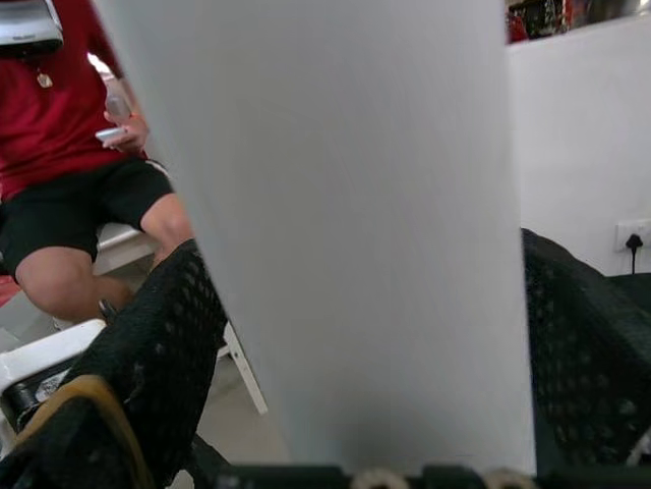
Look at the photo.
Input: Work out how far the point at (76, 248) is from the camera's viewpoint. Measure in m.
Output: About 0.874 meters.
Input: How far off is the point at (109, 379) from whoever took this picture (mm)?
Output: About 57 millimeters.
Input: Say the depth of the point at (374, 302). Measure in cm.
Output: About 6.1 centimeters.
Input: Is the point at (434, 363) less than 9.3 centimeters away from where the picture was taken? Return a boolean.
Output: True
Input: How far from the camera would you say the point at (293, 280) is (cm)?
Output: About 6.2 centimeters.
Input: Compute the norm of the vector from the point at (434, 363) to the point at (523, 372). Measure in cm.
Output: About 2.0 centimeters.
